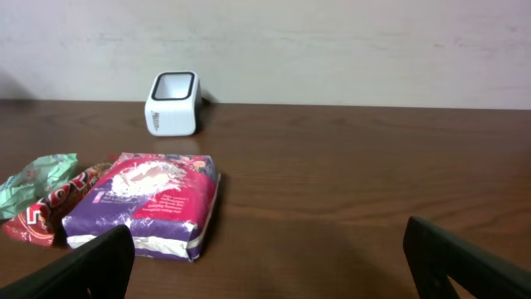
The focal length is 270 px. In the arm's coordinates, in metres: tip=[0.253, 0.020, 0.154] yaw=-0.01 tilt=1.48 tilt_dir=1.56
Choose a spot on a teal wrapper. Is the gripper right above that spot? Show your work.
Teal wrapper: pixel (46, 174)
Going straight down, the gripper lands: below the image
Gap right in the image ≈ -0.288 m
Gap up in the image ≈ 0.218 m
Image right, in the arm's axes = (cos(yaw), sin(yaw)) = (cos(-0.01), sin(-0.01)) = (1.000, -0.010)
Image up, in the arm's axes = (-sin(yaw), cos(yaw)) = (0.010, 1.000)
Move = gap right · image right + gap up · image up = -0.288 · (1.000, -0.010) + 0.218 · (0.010, 1.000) = (-0.286, 0.221) m
New position = tip + move = (0.253, 0.020) + (-0.286, 0.221) = (-0.033, 0.241) m
Length of the move = √((-0.286)² + 0.221²) = 0.361 m
Lined up (within 0.02 m)? 0.361 ≥ 0.02, so no
